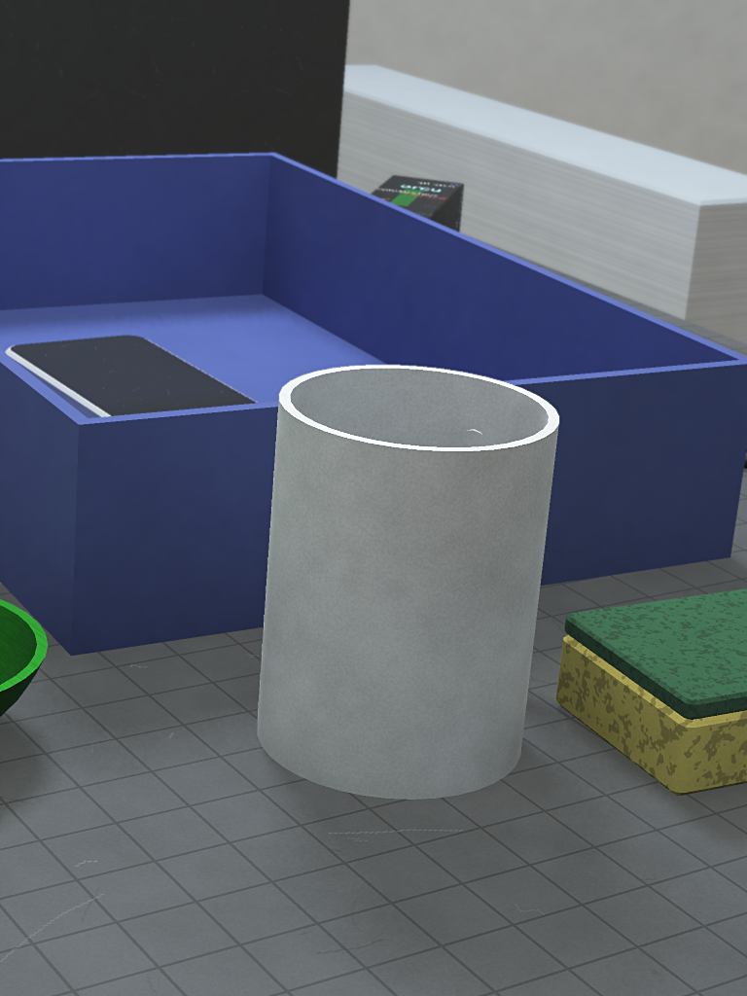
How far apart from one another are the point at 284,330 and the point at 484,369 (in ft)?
0.48

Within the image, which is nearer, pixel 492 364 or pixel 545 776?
pixel 545 776

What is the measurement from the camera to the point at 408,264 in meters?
0.94

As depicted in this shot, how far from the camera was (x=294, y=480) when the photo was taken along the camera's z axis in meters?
0.56

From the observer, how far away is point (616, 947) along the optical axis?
1.659ft

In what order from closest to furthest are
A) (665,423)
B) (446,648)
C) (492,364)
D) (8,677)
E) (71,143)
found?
(446,648), (8,677), (665,423), (492,364), (71,143)

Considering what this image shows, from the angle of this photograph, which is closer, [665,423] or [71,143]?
[665,423]

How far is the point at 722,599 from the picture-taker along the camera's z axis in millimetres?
644

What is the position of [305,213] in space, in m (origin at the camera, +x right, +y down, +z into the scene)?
(-0.033, -0.139, 1.015)

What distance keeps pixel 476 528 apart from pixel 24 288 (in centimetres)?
50.5

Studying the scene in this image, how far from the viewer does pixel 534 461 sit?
21.72 inches

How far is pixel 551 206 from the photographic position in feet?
6.95

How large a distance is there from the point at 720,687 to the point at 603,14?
12.294ft

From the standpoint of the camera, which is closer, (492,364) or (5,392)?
(5,392)

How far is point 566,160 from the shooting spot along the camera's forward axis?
6.867 ft

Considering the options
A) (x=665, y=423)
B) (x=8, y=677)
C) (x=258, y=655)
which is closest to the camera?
(x=8, y=677)

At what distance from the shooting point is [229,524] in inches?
25.66

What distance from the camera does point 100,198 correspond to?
3.288ft

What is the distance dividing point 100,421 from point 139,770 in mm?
110

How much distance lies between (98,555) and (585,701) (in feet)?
0.50

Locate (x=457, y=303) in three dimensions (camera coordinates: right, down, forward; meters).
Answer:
(0.037, -0.084, 0.903)

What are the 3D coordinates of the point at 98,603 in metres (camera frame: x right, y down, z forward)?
(-0.084, 0.032, 0.638)

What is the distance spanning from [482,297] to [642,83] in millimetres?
3456
